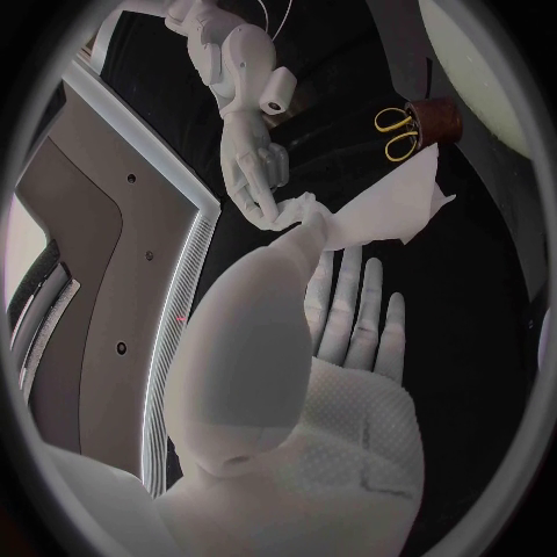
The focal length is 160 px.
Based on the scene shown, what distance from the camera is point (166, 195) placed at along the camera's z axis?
3.467 ft

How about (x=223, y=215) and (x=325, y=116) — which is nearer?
(x=325, y=116)

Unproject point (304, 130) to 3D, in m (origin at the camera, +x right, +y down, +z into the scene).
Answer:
(0.184, -0.894, 0.971)

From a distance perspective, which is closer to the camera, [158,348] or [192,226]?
[158,348]

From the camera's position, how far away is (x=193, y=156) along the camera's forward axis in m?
1.170

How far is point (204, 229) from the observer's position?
1.342m

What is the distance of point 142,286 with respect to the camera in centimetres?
86.0

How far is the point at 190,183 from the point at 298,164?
101.1 cm

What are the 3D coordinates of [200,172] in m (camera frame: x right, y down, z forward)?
(-0.800, -0.859, 1.319)

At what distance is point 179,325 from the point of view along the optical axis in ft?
3.347

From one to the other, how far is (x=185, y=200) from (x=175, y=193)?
0.336 ft

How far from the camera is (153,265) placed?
0.948m

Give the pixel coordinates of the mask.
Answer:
(389, 208)

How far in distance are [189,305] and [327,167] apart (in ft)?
4.183

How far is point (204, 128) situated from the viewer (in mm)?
973

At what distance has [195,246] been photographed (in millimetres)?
1245

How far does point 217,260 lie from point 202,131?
2.950 feet
